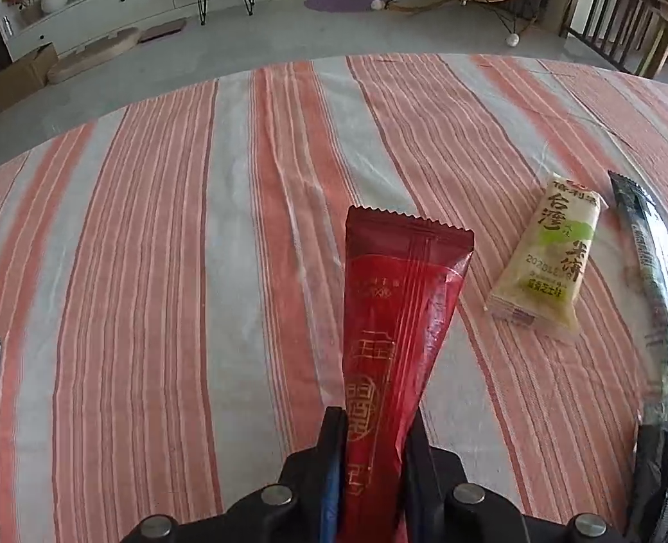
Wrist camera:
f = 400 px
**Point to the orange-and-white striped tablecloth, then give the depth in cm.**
(141, 288), 17.2 centimetres

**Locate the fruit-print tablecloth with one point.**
I don't see a fruit-print tablecloth.

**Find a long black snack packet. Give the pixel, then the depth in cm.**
(663, 364), 12.4 centimetres

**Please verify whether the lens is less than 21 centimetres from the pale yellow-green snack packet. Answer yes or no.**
yes

